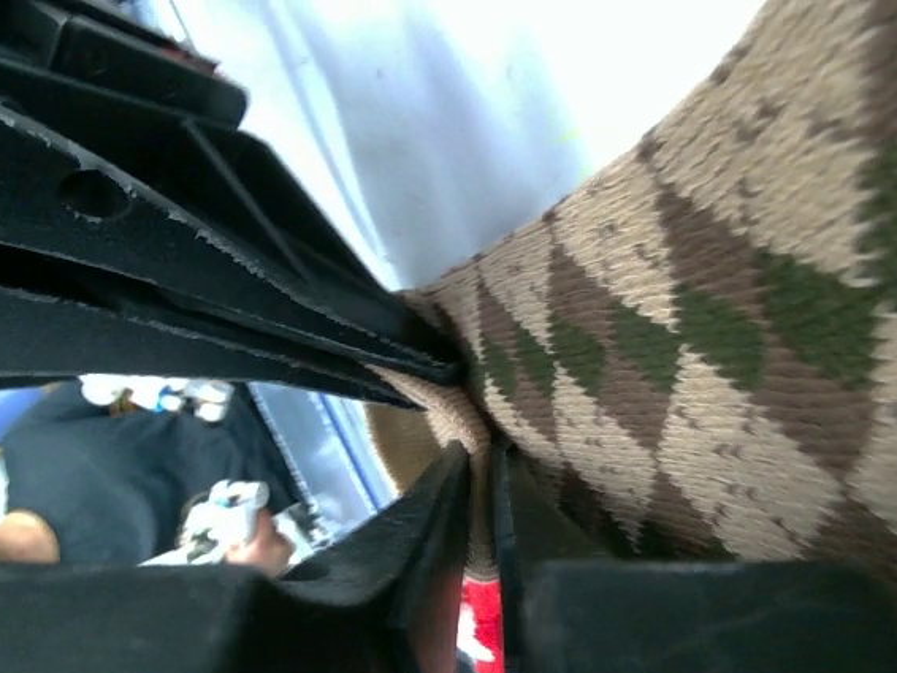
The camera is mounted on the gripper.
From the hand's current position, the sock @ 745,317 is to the right.
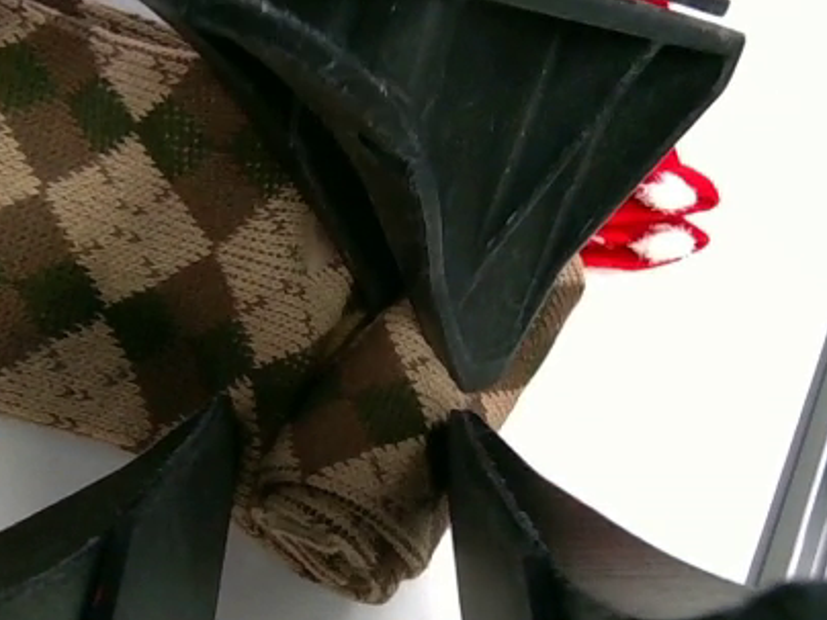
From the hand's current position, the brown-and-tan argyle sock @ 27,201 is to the left.
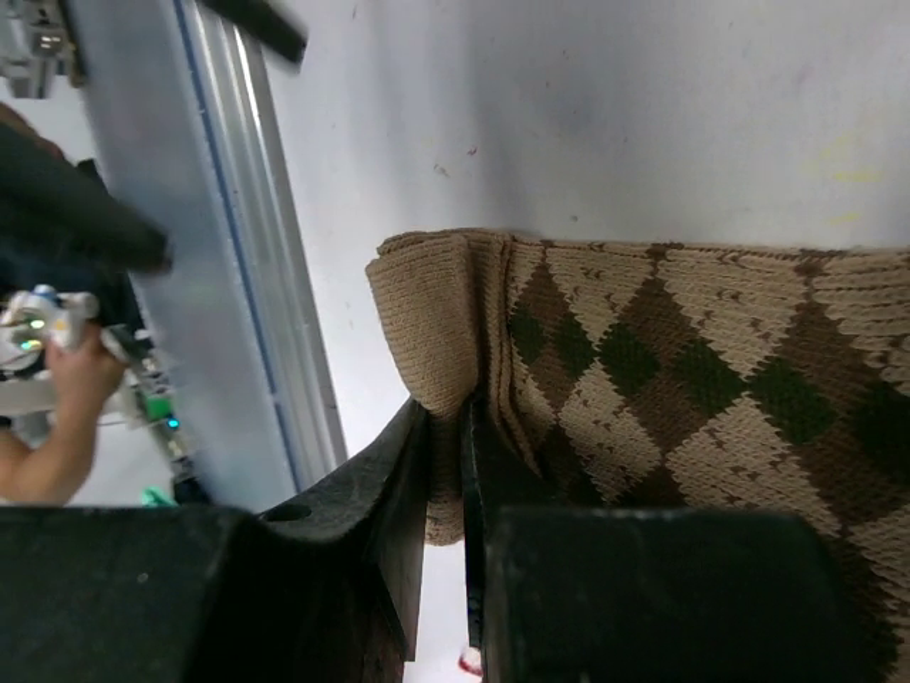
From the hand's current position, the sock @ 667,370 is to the right.
